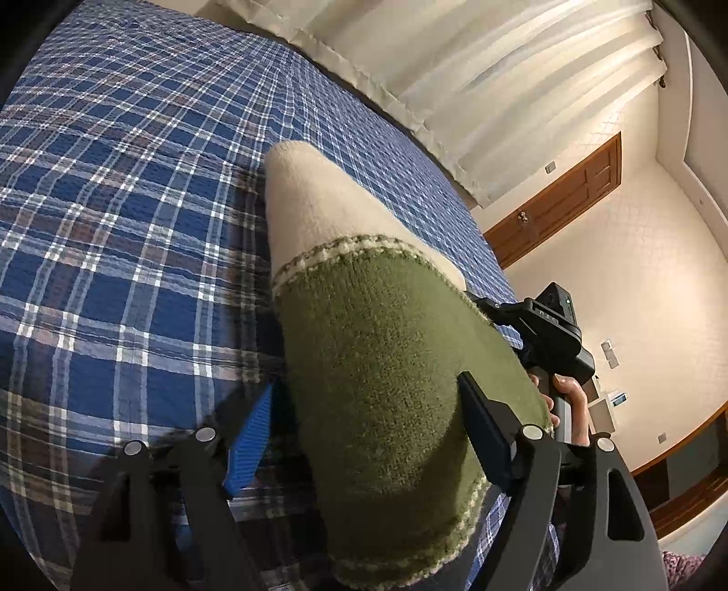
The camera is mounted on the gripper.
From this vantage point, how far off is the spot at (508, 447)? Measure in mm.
69 millimeters
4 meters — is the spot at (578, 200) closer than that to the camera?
yes
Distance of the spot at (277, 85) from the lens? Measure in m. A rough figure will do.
0.37 meters
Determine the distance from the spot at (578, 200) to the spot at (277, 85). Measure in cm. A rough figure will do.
235 centimeters
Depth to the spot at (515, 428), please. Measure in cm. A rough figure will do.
8 centimeters
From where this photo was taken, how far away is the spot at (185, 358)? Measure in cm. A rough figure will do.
10 centimeters
